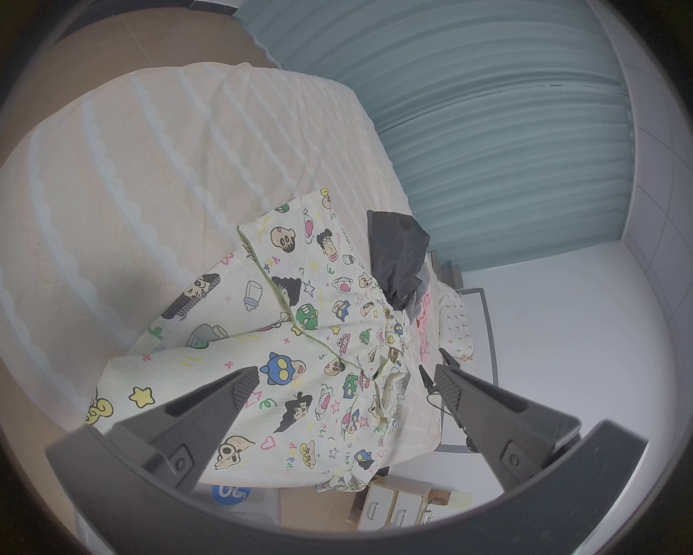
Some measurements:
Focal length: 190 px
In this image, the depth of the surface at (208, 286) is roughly 17.0 cm.
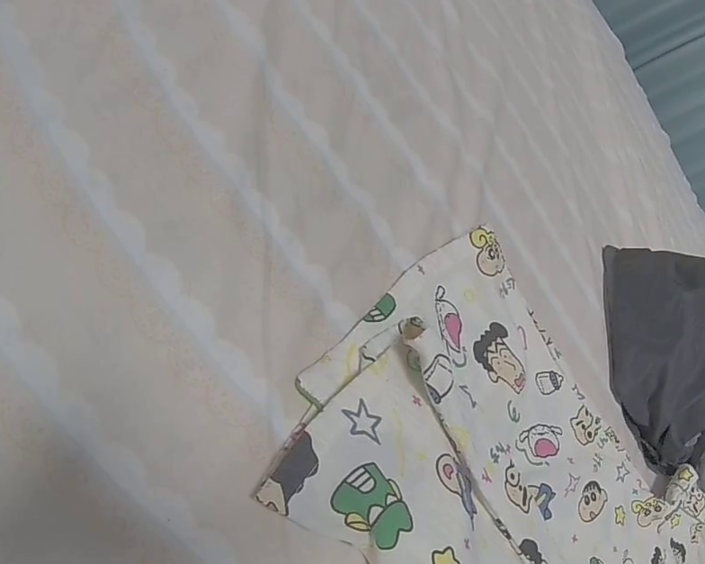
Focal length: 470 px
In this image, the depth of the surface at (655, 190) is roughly 84.1 cm.
